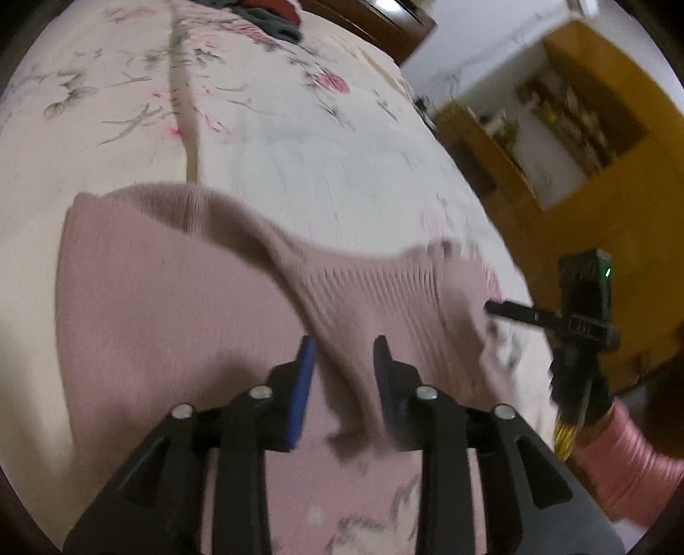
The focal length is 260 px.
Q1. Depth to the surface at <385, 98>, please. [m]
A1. 0.695 meters, roughly.

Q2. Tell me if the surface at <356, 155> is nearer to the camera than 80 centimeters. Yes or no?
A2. Yes.

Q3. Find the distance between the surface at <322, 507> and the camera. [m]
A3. Roughly 0.112 meters from the viewpoint.

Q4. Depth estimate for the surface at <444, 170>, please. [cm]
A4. Around 65.0 centimeters.

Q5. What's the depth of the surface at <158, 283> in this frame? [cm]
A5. It's about 12.0 centimeters away.

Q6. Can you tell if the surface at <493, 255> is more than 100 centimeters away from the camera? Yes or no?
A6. No.

